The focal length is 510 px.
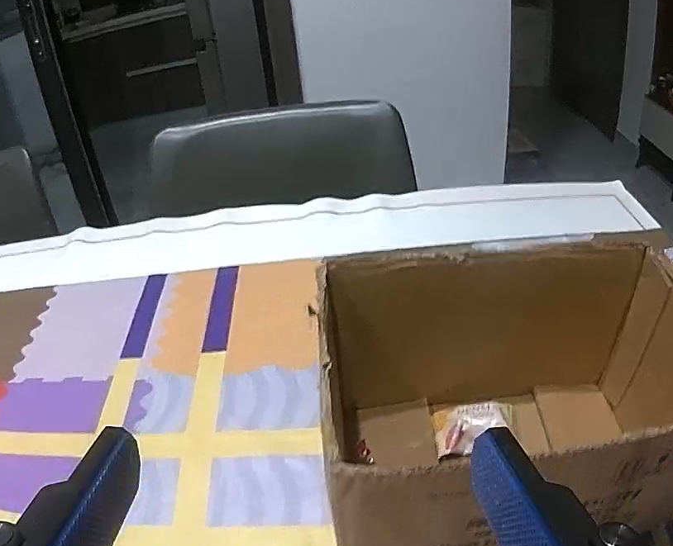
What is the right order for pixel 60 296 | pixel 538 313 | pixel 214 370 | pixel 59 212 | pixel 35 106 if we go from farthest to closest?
1. pixel 59 212
2. pixel 35 106
3. pixel 60 296
4. pixel 214 370
5. pixel 538 313

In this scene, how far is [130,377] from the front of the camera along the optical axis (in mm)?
446

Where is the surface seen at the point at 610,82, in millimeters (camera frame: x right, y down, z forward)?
(1569, -1097, 2456)

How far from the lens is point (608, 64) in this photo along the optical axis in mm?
2438

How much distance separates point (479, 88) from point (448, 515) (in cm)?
134.1

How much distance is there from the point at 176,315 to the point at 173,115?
2.978m

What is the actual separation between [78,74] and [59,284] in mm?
3078

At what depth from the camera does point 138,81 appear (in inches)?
119.69

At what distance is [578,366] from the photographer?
0.369 metres

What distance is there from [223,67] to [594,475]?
1535 millimetres

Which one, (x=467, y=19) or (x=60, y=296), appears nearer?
(x=60, y=296)

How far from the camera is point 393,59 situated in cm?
128.3

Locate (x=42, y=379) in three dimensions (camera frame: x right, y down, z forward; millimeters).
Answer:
(-298, 106, 447)

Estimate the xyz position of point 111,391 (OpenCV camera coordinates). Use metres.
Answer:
(-0.209, 0.109, 0.432)

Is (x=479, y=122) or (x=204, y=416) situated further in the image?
(x=479, y=122)

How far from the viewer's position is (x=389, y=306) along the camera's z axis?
0.326 metres

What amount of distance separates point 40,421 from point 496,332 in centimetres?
40.6

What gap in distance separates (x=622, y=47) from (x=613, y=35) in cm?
11.9

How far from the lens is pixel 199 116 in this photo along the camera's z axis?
3.039 m

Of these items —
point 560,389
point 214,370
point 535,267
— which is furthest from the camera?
point 214,370

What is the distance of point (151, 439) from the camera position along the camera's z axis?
387 millimetres

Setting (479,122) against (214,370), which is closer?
(214,370)

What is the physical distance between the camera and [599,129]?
267.1 cm
